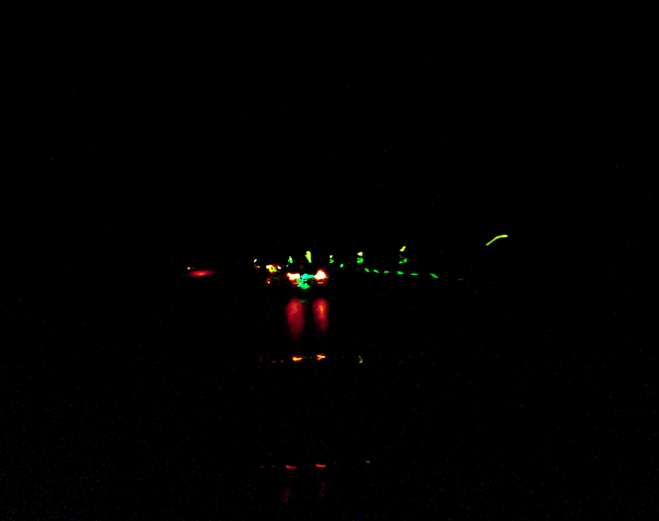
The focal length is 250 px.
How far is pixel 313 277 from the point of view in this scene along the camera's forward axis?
11117 mm

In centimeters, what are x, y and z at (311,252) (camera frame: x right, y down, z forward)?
(-365, -103, 3936)

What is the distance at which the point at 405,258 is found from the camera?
666 inches

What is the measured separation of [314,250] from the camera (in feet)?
129

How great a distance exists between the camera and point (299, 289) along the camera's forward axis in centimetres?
1090

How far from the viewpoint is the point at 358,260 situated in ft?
81.1

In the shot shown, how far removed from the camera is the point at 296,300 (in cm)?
1078

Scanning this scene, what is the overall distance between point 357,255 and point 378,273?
529 centimetres

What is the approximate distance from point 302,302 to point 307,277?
1.11 m

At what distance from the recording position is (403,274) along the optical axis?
16.2m

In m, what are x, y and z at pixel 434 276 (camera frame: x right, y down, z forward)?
(5.11, 0.90, 12.61)

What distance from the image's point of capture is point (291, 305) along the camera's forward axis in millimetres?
9544

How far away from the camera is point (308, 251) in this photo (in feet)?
129

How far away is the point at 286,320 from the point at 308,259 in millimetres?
32403

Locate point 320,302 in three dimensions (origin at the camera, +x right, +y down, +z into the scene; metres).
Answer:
(-0.56, 1.82, 10.59)
